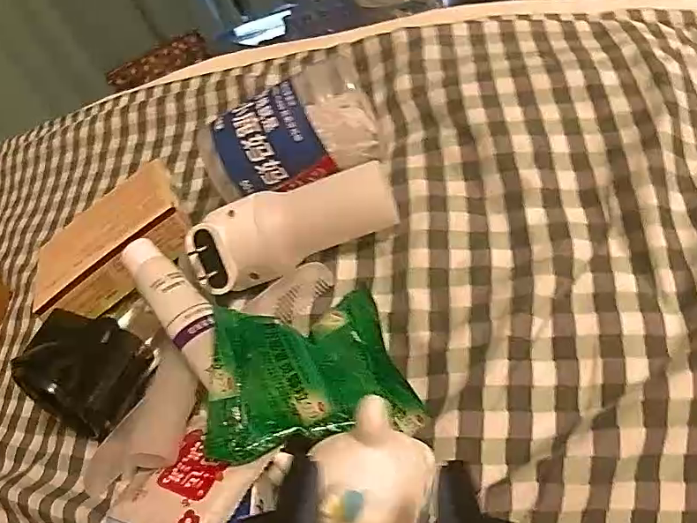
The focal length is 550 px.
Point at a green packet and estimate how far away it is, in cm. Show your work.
Position in the image: (278, 384)
Endpoints: (211, 389), (389, 357)
Span in the image = √((389 − 211)² + (389 − 357)²) = 181 px
Actual span ≈ 7.1 cm
Depth = focal length × actual span / span in the image = 550 × 7.1 / 181 = 21.6 cm
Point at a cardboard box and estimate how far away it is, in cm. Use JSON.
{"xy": [81, 277], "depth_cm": 26.4}
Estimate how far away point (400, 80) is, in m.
0.286
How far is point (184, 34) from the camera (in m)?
1.576
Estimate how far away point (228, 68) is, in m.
0.373
